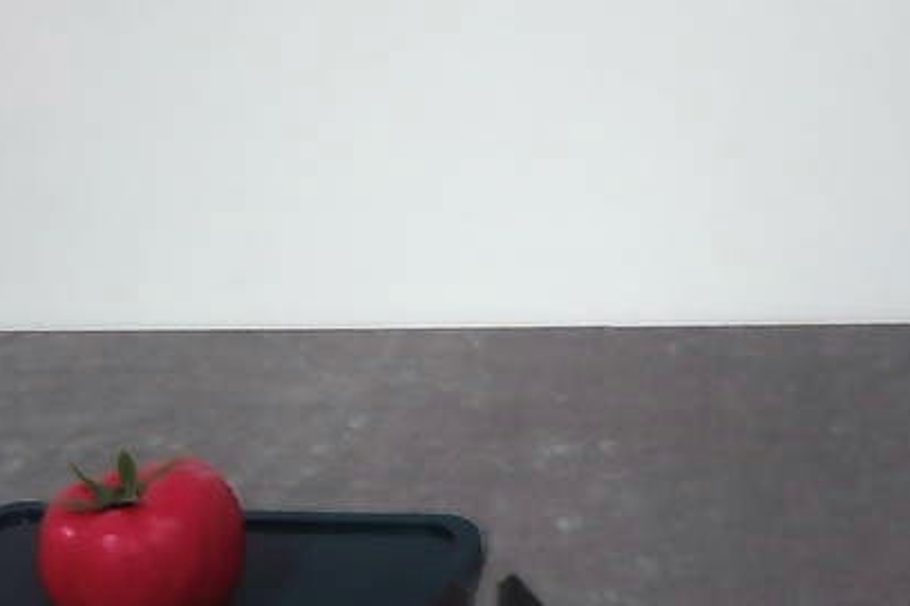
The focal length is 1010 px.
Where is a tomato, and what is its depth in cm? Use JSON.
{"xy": [139, 546], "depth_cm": 39.0}
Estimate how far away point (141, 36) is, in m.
0.725
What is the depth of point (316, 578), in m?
0.458
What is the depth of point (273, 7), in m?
0.705
